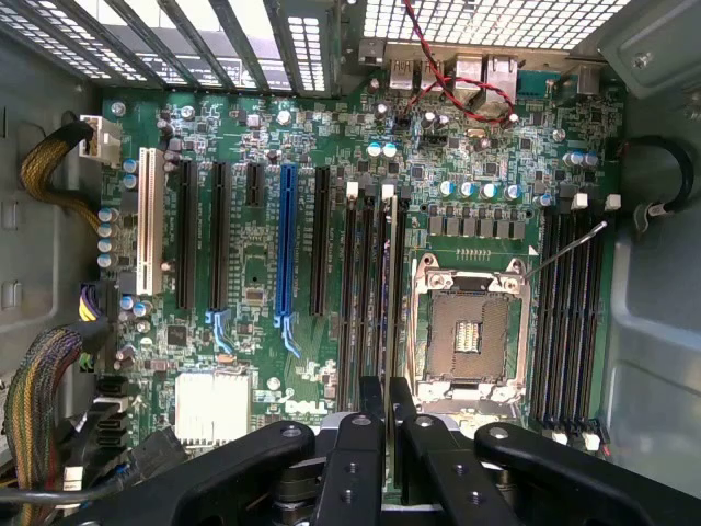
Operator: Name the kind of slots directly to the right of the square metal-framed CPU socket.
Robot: Long black memory slots
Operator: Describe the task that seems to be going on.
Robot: The gripper seems to be fitting or removing a thin upright part in a slot inside an open computer.
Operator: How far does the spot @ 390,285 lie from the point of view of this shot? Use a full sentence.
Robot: In this image, the depth of the spot @ 390,285 is roughly 26.7 cm.
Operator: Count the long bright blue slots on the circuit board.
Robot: There is one long bright blue slot.
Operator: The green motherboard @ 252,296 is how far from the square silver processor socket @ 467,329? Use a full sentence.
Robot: The estimated distance from the green motherboard @ 252,296 to the square silver processor socket @ 467,329 is 13.7 cm.
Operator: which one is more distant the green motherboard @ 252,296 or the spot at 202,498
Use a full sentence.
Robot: In terms of distance to the camera, between the green motherboard @ 252,296 and the spot at 202,498 the larger belongs to the green motherboard @ 252,296.
